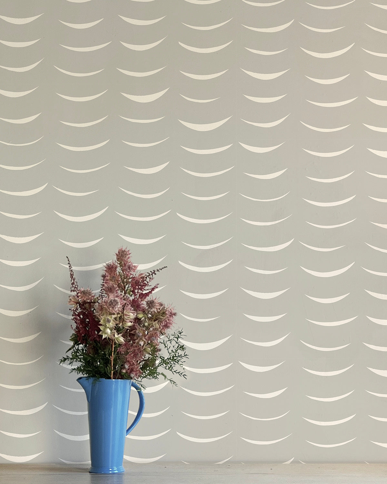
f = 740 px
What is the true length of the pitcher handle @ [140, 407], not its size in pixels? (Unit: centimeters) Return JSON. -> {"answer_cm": 12.9}
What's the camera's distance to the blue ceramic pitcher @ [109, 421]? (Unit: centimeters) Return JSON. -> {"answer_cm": 187.2}
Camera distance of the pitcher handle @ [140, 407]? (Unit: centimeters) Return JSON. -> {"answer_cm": 193.9}
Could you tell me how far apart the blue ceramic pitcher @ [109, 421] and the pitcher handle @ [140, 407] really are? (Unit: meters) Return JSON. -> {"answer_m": 0.100}
